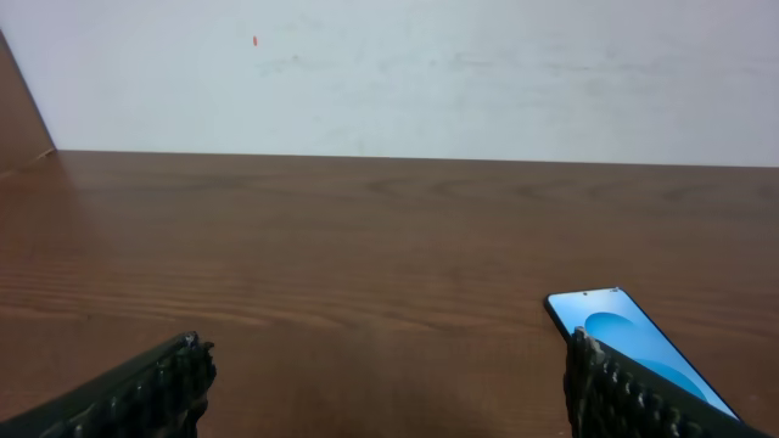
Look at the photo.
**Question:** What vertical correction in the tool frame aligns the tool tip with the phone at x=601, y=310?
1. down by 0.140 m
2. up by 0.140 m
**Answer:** 1.

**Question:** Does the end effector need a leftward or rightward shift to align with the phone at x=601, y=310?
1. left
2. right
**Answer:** 2.

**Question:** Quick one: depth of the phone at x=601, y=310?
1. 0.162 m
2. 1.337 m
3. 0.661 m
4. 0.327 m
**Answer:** 4.

